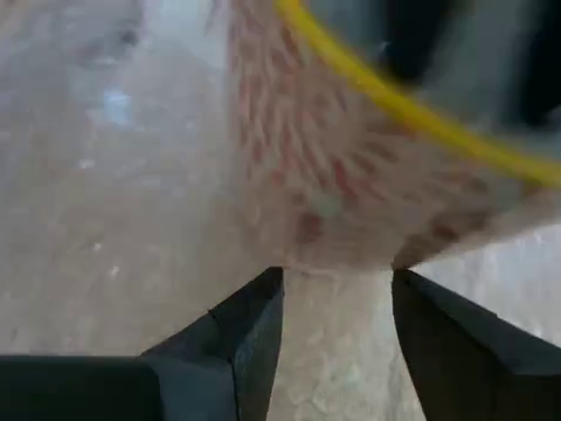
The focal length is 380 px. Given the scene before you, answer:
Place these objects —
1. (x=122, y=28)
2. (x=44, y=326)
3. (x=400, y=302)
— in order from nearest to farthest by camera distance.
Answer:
(x=400, y=302) < (x=44, y=326) < (x=122, y=28)

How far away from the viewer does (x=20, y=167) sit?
0.14 meters

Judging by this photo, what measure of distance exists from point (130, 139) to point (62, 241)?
1.78 inches

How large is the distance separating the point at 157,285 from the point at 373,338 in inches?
3.28

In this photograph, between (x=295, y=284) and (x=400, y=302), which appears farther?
(x=295, y=284)

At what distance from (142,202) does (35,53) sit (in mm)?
75

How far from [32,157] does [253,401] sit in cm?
12.1

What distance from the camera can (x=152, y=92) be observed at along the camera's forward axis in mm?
158

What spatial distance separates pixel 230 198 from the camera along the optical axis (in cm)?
15.1

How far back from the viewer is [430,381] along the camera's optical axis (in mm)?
75

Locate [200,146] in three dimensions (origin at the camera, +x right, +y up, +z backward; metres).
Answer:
(-0.032, 0.026, -0.155)

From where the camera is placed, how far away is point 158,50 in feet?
0.55

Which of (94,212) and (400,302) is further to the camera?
(94,212)

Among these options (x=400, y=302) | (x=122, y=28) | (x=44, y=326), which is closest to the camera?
(x=400, y=302)

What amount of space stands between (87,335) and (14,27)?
4.90 inches

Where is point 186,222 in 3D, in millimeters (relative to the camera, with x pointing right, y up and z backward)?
(-35, -5, -143)

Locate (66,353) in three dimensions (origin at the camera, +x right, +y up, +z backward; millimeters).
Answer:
(-67, -45, -120)

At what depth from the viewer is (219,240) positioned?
0.472ft

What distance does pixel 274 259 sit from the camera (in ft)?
0.48

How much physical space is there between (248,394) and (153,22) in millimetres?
164

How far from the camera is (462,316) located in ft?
0.23

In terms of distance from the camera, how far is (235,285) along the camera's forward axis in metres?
0.14

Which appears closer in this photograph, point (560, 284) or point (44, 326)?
point (44, 326)
